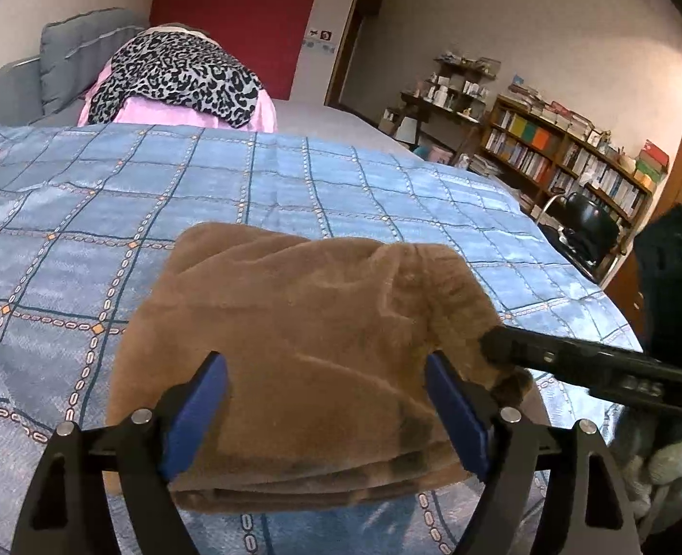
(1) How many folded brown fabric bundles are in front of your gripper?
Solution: Just one
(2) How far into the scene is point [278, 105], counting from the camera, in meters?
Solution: Approx. 2.110 metres
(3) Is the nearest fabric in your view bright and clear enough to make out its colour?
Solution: Yes, it is clearly visible
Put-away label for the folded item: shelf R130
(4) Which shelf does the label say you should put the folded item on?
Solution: Shelf R130
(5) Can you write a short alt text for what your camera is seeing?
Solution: A gripper reaches towards folded brown fabric on a blue patterned cover, with bookshelves in the background.
